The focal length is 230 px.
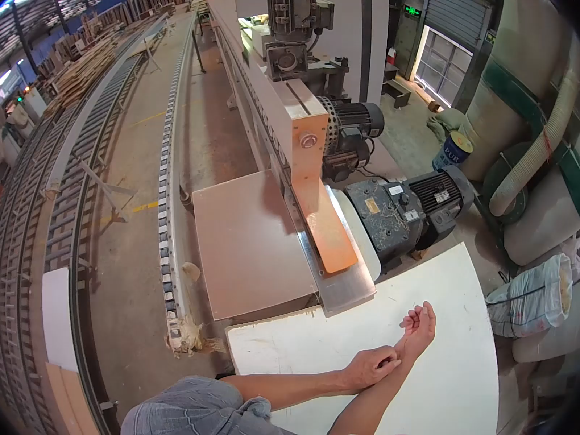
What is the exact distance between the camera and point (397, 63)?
2951 millimetres

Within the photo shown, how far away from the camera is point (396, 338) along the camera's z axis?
46.3cm

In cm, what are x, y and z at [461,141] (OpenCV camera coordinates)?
(165.4, -69.1, 157.6)

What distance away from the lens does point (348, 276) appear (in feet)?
1.722

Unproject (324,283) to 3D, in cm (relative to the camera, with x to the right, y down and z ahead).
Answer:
(8.3, 15.8, 51.8)

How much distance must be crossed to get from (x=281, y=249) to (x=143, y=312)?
1.452 meters

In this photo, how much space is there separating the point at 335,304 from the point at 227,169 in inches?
62.70

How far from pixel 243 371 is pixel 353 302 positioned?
31.5 centimetres

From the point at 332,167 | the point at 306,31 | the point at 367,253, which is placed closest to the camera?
the point at 306,31

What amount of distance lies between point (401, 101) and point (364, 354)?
10.020 feet

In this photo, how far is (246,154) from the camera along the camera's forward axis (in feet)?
6.277

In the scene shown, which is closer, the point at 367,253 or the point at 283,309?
the point at 283,309

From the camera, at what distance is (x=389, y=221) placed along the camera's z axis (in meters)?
0.618

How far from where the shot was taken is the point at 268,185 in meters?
0.658

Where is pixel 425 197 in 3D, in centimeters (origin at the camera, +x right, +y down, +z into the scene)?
(47.2, -6.4, 67.8)

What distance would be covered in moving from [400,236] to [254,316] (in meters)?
0.451

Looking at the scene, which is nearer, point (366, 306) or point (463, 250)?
point (366, 306)

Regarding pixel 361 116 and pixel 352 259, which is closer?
pixel 352 259

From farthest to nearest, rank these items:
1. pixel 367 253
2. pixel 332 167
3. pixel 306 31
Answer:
pixel 332 167, pixel 367 253, pixel 306 31

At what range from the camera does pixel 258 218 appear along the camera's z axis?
600 millimetres

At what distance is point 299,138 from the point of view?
17.73 inches

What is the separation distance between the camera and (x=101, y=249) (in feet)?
5.061

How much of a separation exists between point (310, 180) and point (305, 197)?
51mm
